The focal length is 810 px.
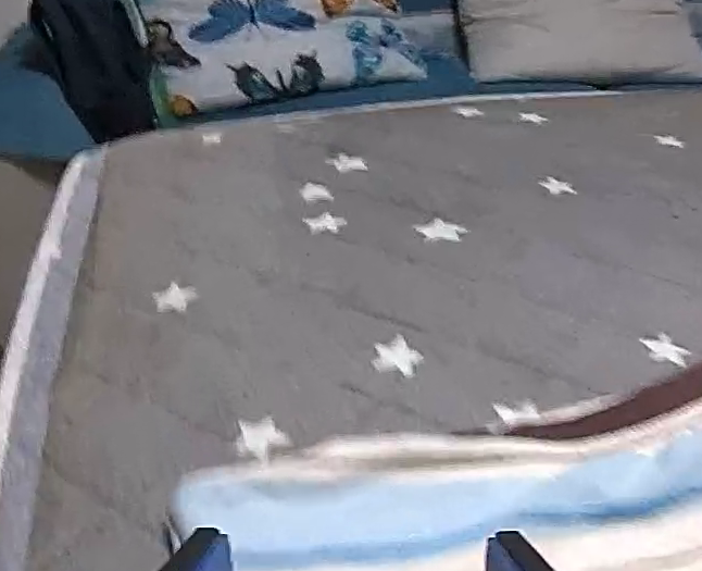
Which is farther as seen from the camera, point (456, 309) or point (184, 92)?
point (184, 92)

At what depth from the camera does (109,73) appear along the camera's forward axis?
1384mm

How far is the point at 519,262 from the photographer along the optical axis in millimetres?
435

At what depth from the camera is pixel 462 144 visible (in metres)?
0.594

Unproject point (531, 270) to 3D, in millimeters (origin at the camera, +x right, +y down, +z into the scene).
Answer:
(96, -9, 428)

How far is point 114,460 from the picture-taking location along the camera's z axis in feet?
1.046

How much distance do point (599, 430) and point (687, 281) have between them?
0.144 metres

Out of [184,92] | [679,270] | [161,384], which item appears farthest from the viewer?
[184,92]

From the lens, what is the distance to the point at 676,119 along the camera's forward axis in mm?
625

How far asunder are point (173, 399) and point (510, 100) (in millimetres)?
438

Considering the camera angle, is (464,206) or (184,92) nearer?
(464,206)

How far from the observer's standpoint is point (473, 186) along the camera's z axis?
0.527m

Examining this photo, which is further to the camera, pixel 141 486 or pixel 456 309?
pixel 456 309

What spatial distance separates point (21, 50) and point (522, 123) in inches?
55.11

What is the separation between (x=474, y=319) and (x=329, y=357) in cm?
7.4

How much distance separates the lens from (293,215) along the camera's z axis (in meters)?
0.507

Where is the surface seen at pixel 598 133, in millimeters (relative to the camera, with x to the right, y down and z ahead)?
(189, -120, 603)

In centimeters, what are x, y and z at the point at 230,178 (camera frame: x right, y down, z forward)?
(-8.4, -7.6, 56.8)

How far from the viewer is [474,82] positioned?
1890 millimetres

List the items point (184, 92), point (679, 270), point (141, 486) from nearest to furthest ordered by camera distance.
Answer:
point (141, 486), point (679, 270), point (184, 92)

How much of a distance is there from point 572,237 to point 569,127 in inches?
7.40

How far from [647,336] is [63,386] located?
0.908 ft

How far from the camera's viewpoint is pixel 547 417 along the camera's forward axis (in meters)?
0.321
